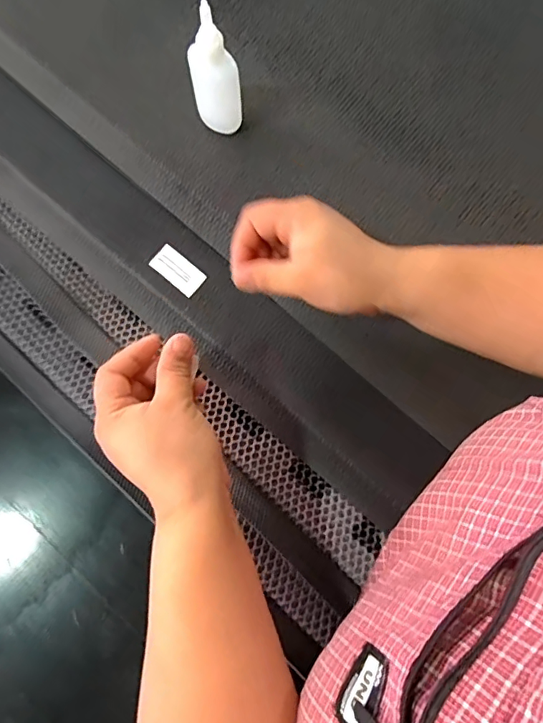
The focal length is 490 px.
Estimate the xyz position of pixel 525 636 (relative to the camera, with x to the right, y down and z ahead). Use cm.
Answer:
(10.2, 11.1, 19.5)

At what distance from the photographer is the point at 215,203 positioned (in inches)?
18.54

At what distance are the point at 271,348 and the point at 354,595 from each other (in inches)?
8.60

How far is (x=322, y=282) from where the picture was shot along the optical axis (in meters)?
0.349

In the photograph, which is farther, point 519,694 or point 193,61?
point 193,61

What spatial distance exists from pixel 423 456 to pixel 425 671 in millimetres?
225

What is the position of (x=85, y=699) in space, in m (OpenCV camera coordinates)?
(-0.154, 0.281, 0.402)

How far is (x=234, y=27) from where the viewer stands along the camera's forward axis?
1.641ft

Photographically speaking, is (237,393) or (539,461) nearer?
(539,461)

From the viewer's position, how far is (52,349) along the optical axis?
18.15 inches

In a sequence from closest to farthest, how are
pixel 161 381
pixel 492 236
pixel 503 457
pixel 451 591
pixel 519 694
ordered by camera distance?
pixel 519 694 < pixel 451 591 < pixel 503 457 < pixel 161 381 < pixel 492 236

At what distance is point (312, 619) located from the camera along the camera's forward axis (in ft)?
1.329

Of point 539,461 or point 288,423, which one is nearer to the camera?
point 539,461

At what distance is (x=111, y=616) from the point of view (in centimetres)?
41.9

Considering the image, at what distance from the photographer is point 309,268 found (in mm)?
349

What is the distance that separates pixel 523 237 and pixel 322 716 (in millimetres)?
425

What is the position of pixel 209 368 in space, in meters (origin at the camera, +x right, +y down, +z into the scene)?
(-0.056, 0.006, 0.445)

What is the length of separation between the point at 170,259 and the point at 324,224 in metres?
0.170

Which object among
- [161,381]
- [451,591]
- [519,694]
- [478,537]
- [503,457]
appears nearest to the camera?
[519,694]

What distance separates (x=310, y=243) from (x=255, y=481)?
20.6 centimetres

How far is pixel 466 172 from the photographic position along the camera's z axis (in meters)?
0.470

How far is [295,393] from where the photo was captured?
43.7 centimetres

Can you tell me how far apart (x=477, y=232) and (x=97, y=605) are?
48.2 centimetres
